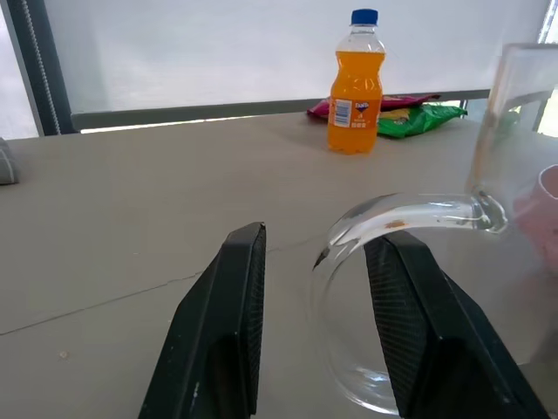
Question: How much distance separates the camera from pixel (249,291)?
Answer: about 0.067 metres

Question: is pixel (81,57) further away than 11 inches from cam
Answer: yes

